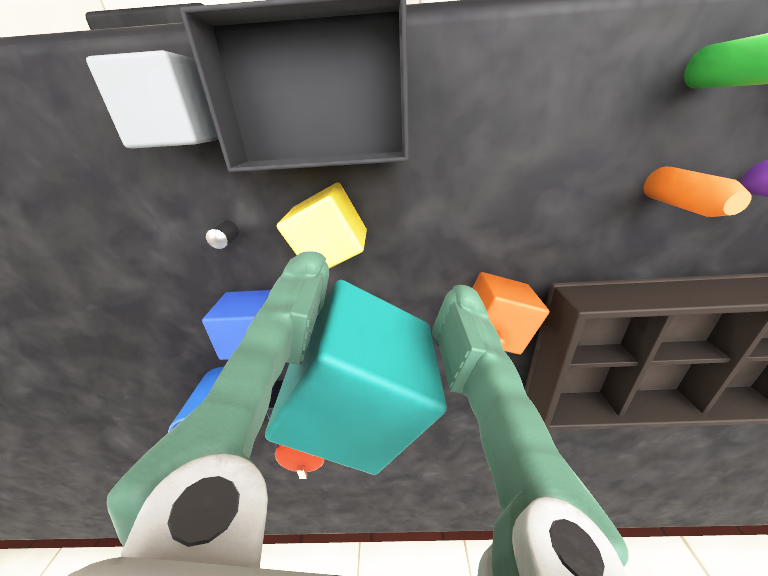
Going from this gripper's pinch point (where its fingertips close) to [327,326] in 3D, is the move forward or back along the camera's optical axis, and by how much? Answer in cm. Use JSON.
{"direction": "back", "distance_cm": 3.1}

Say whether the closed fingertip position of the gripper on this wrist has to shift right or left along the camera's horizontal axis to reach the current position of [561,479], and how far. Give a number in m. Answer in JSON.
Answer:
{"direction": "right", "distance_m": 0.040}

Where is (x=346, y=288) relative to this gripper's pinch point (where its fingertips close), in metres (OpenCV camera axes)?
(-0.016, -0.005, -0.007)

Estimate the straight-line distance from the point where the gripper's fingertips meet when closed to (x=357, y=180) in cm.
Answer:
15.9

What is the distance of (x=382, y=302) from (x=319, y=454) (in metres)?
0.065

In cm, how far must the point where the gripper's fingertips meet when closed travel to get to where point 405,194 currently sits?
15.7

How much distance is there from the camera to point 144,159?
0.830 ft

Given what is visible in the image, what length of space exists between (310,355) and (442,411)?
49 millimetres

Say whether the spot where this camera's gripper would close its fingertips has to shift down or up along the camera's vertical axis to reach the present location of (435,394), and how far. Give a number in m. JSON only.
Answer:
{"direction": "down", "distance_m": 0.032}

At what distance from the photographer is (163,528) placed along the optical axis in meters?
0.044

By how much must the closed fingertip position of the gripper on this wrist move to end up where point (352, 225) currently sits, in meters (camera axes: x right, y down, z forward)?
(-0.024, -0.054, 0.103)

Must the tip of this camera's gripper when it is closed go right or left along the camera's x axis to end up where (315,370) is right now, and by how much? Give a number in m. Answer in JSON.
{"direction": "left", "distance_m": 0.021}

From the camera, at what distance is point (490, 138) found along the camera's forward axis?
0.243 meters

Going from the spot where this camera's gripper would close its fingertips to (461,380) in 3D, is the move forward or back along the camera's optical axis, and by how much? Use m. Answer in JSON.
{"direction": "back", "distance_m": 0.026}

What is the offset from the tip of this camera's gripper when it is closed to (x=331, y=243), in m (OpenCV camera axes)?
(-0.040, -0.040, 0.100)

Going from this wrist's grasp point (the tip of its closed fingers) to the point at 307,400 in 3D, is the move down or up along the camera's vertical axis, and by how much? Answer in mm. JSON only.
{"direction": "down", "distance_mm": 32}

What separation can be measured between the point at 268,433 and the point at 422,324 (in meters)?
0.076

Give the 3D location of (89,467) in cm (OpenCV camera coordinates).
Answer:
(-46.6, 28.4, 48.3)

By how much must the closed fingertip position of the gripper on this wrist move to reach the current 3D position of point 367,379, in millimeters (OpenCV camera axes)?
(-5, 24, -39)

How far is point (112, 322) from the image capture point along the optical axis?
0.338 meters
